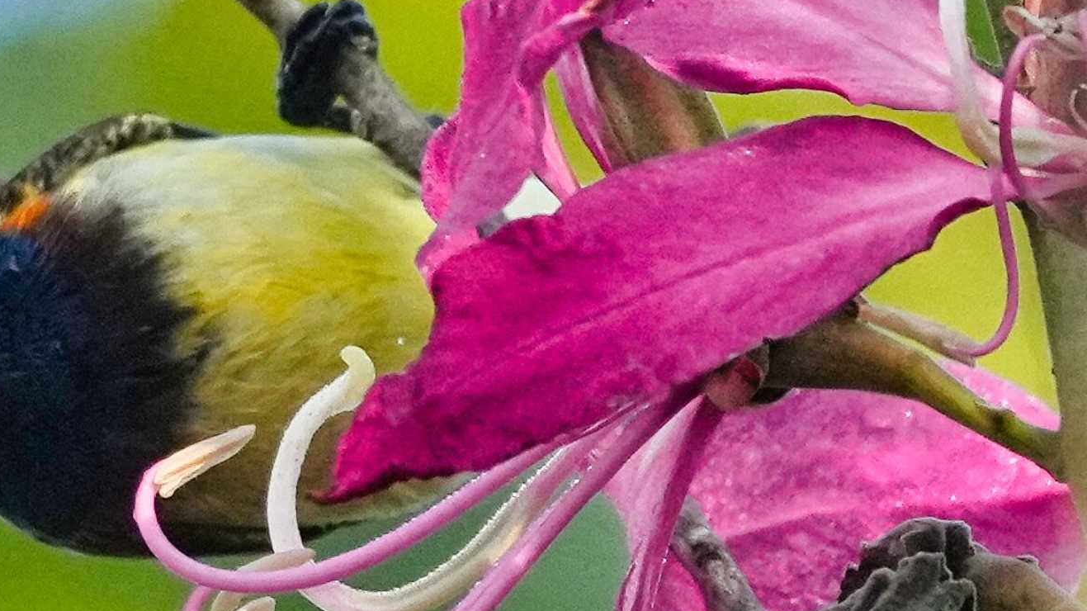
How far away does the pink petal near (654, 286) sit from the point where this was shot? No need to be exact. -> 10 in
